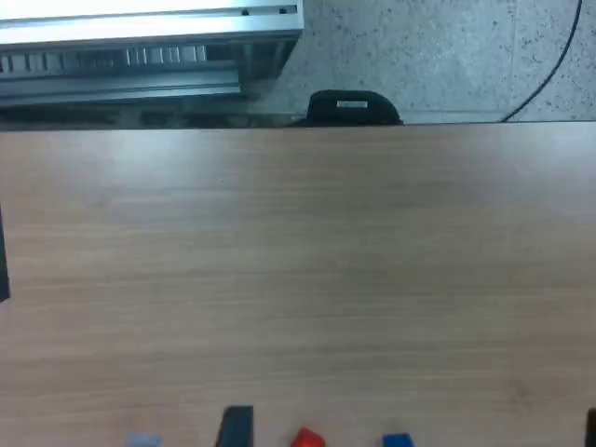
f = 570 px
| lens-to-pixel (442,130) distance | 536 millimetres. |
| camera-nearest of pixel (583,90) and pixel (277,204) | Pixel (277,204). |
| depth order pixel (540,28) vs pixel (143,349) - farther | Pixel (540,28). |
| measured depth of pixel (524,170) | 549 millimetres. |
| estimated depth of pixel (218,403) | 560 millimetres. |
